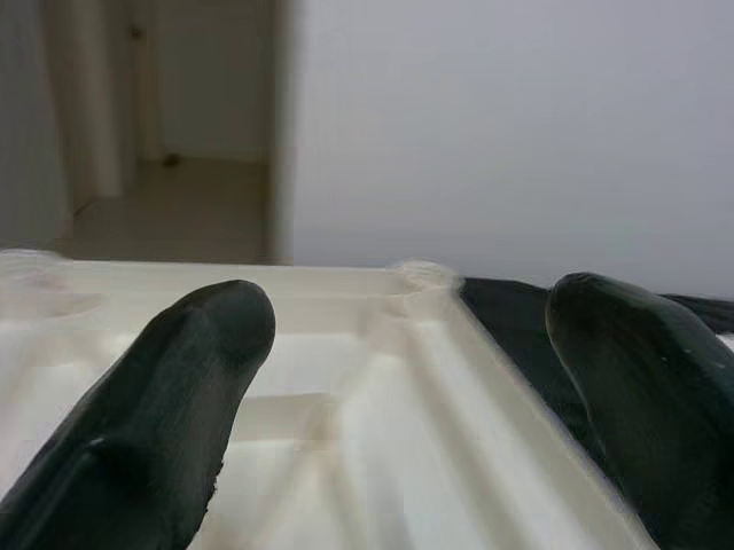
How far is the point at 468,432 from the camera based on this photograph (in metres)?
0.282

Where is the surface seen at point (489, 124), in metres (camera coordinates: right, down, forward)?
(0.120, -0.156, 0.488)

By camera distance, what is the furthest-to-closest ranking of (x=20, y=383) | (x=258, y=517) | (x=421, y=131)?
(x=421, y=131), (x=20, y=383), (x=258, y=517)

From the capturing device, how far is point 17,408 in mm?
234

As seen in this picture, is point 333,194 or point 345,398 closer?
point 345,398

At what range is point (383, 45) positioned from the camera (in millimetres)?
433

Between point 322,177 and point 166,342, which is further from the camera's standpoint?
point 322,177

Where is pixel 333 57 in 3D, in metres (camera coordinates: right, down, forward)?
(-0.038, -0.200, 0.431)

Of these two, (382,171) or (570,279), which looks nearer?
(570,279)

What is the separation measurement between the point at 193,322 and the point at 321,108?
41.4 centimetres

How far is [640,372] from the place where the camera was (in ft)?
0.228

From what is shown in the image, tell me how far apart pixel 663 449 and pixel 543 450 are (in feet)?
0.719

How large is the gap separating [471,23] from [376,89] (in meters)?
0.107

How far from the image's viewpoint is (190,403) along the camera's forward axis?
0.217ft

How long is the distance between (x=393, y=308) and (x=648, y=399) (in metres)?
0.310

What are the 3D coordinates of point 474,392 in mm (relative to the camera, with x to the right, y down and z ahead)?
(67, 79, 313)

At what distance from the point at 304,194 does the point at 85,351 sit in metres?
0.263

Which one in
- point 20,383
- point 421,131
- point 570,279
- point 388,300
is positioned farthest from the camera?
point 421,131

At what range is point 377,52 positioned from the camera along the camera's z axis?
0.436 meters

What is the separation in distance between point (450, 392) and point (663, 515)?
0.254 meters

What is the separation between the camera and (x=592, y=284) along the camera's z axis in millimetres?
86

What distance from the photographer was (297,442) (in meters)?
0.238

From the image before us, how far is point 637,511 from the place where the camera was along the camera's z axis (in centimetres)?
7.2
